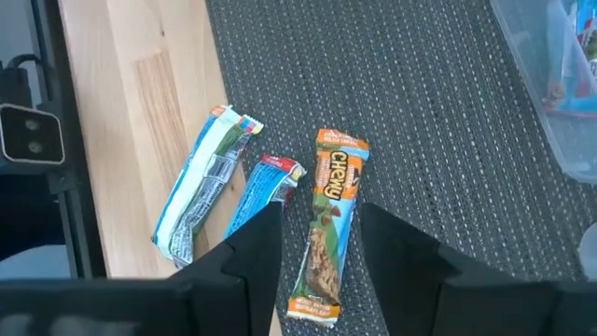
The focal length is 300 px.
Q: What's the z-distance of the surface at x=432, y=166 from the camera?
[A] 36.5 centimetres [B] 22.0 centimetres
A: B
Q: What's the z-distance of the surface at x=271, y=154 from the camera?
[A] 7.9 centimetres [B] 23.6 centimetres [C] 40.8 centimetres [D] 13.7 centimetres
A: B
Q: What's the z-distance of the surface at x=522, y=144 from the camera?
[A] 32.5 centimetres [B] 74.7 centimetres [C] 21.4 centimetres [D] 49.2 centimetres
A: C
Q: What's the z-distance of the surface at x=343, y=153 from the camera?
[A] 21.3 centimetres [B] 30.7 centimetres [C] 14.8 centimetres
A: A
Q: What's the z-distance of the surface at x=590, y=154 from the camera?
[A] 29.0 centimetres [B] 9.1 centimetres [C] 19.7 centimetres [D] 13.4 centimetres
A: C
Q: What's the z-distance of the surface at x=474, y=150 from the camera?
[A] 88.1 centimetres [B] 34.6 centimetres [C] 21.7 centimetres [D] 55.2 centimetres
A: C
